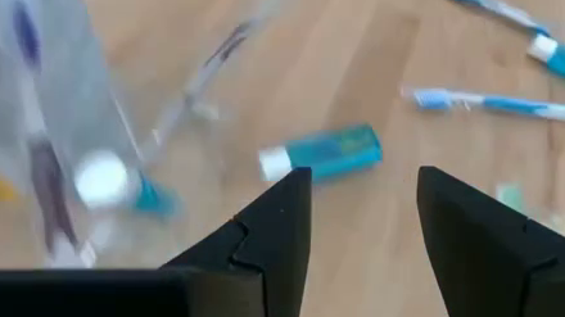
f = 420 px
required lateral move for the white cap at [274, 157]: left
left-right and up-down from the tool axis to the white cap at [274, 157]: left: 4.6 cm; down: 7.7 cm
